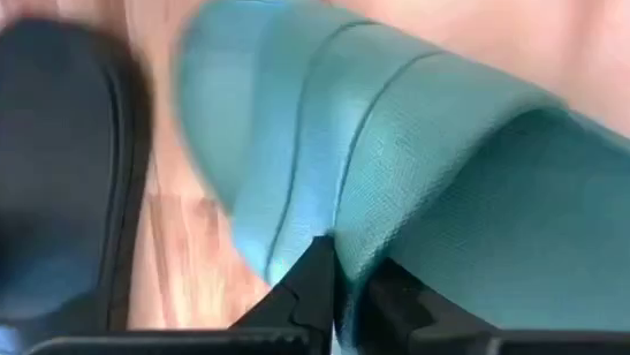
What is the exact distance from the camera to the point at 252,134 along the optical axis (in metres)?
0.14

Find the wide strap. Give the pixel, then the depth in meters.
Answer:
(344, 274), 0.089 meters

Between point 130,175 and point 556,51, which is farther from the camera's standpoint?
point 130,175

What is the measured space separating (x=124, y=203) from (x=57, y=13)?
0.350ft

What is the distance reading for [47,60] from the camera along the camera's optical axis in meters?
0.19

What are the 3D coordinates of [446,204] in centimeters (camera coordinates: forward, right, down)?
(12.2, 4.3, 0.9)

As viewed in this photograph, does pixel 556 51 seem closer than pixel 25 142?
Yes

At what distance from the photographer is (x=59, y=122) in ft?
0.65

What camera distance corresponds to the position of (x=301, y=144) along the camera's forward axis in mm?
116

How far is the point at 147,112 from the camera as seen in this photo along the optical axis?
19.4 cm

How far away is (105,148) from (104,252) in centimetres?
5.7

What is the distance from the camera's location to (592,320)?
0.12 m

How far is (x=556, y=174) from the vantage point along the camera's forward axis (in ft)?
0.42

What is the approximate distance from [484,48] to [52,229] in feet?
0.78

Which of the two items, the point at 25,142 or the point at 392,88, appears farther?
the point at 25,142

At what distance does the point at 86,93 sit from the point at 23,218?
8.9 cm

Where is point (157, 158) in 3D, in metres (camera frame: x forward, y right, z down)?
(0.199, -0.084, -0.010)

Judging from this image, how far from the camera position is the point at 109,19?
19.0 cm
